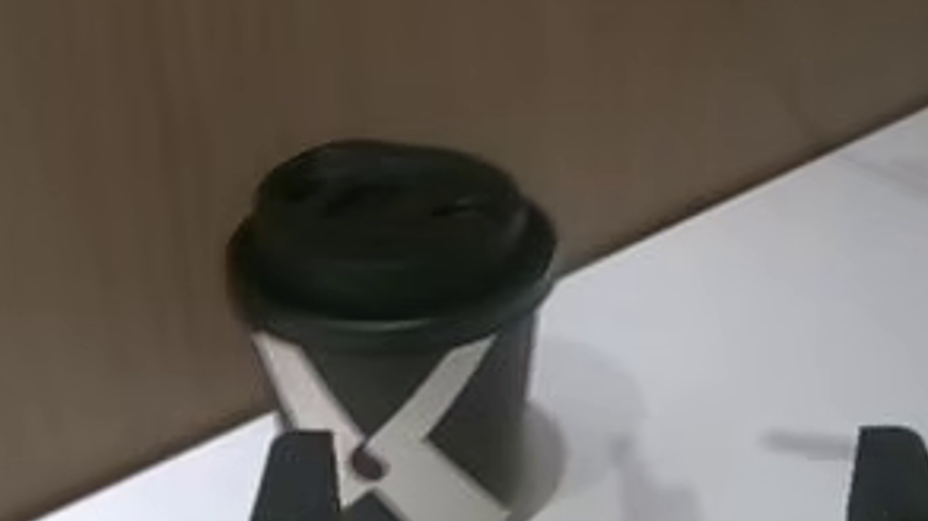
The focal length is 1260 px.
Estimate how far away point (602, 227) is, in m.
0.494
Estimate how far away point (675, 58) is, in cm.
48.7
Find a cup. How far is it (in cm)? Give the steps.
Location: (398, 366)
Edge pixels: (253, 334), (529, 378)
Apparent size = √((529 − 253)² + (378 − 334)²) = 279 px
True size ≈ 7.5 cm
Distance = focal length × true size / apparent size = 1260 × 7.5 / 279 = 33.9 cm
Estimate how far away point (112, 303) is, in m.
0.371
